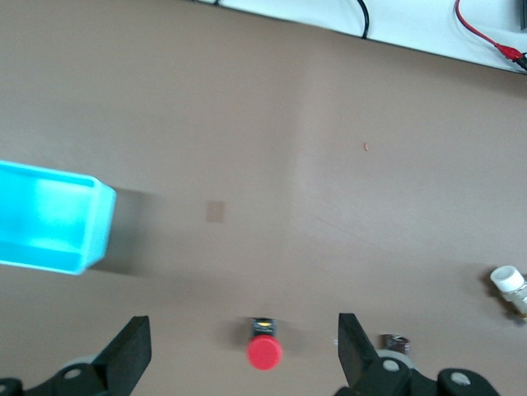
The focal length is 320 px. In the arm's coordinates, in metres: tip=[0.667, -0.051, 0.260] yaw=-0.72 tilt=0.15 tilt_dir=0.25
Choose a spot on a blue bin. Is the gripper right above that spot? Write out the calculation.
Blue bin: at (55, 212)
Where the gripper would land: (242, 254)
Error right in the image ≈ -0.243 m
Error up in the image ≈ 0.062 m
Image right, in the arm's axes = (cos(yaw), sin(yaw)) = (cos(-0.72), sin(-0.72)) = (0.752, -0.659)
Image up, in the arm's axes = (-sin(yaw), cos(yaw)) = (0.659, 0.752)
Move = error right × image right + error up × image up = -0.243 × (0.752, -0.659) + 0.062 × (0.659, 0.752) = (-0.142, 0.207) m
New position = tip + move = (0.667, -0.051) + (-0.142, 0.207) = (0.525, 0.156) m
Distance to move = √((-0.142)² + 0.207²) = 0.251 m
Lined up (within 0.02 m)? 0.251 ≥ 0.02, so no
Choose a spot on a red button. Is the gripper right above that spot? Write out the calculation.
Red button: at (264, 348)
Where the gripper would land: (242, 254)
Error right in the image ≈ 0.023 m
Error up in the image ≈ -0.097 m
Image right, in the arm's axes = (cos(yaw), sin(yaw)) = (cos(-0.72), sin(-0.72)) = (0.752, -0.659)
Image up, in the arm's axes = (-sin(yaw), cos(yaw)) = (0.659, 0.752)
Move = error right × image right + error up × image up = 0.023 × (0.752, -0.659) + (-0.097) × (0.659, 0.752) = (-0.047, -0.088) m
New position = tip + move = (0.667, -0.051) + (-0.047, -0.088) = (0.620, -0.139) m
Distance to move = √((-0.047)² + (-0.088)²) = 0.100 m
Lined up (within 0.02 m)? 0.100 ≥ 0.02, so no
